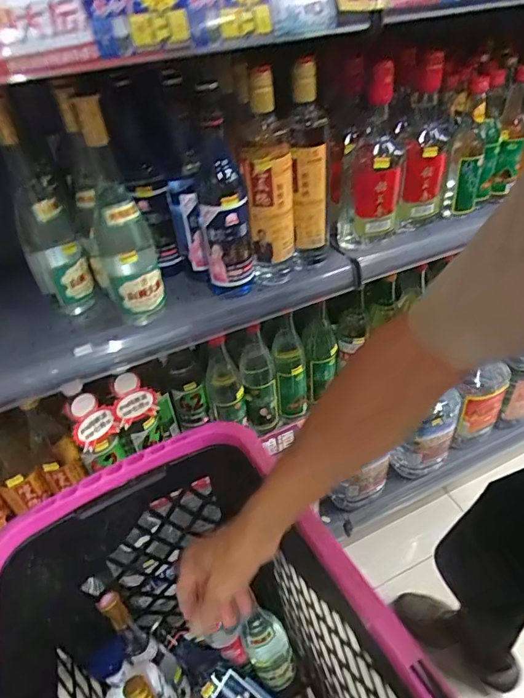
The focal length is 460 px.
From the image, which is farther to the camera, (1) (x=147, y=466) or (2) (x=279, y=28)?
(1) (x=147, y=466)

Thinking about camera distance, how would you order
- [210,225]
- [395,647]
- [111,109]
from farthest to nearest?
1. [210,225]
2. [111,109]
3. [395,647]

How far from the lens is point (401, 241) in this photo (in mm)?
731

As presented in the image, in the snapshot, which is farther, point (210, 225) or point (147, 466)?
point (147, 466)

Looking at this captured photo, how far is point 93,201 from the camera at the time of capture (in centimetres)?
56.7

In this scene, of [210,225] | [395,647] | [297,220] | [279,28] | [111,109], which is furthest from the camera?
[297,220]

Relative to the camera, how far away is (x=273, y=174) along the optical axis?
0.560 metres

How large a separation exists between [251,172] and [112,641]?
2.233 feet

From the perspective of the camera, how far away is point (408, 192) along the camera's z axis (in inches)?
27.49

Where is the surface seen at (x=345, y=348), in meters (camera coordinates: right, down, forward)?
(0.154, -0.001, 0.850)

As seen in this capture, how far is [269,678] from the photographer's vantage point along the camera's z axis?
69.8 cm

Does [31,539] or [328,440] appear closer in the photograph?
[328,440]

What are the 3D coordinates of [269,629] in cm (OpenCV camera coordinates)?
(1.2, 42.9, 70.7)

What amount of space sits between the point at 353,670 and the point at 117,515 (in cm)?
36.1

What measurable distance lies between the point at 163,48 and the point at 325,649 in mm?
698

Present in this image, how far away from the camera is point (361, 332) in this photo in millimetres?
856

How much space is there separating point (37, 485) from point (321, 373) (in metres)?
0.508

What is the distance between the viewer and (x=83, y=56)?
1.273 feet

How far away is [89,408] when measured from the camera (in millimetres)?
683

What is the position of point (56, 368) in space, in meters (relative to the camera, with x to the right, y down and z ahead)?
(-0.261, 0.025, 0.587)

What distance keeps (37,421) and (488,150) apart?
0.828 metres

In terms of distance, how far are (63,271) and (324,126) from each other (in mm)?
384

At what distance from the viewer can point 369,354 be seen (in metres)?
0.391
